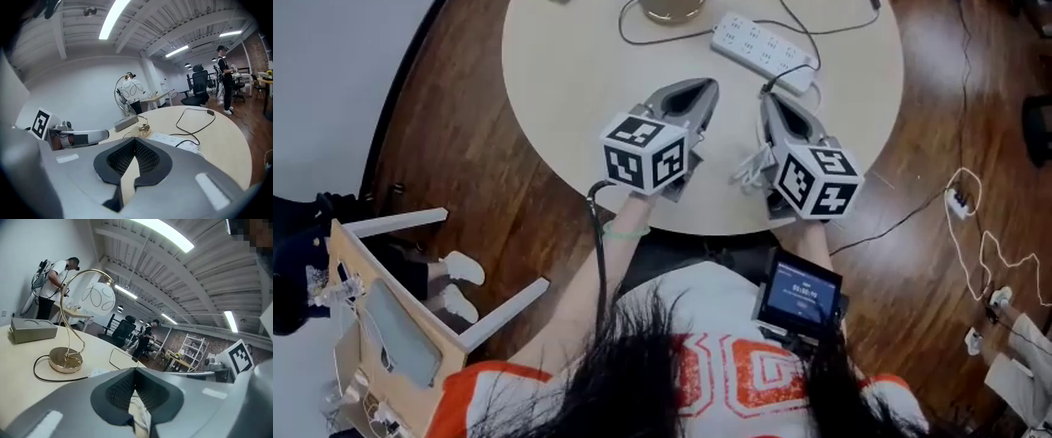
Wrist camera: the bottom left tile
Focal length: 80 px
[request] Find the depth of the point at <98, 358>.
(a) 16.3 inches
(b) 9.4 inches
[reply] (a) 16.3 inches
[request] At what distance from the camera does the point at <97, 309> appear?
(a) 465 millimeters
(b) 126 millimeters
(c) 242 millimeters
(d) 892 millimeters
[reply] (c) 242 millimeters
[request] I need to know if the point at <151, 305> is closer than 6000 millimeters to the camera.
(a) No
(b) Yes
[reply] (b) Yes
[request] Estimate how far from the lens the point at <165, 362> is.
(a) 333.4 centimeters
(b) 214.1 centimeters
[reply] (a) 333.4 centimeters
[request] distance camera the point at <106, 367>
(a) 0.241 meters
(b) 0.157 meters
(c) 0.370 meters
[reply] (c) 0.370 meters
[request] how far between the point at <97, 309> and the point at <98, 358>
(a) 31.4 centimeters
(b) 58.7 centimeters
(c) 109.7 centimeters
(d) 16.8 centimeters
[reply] (a) 31.4 centimeters
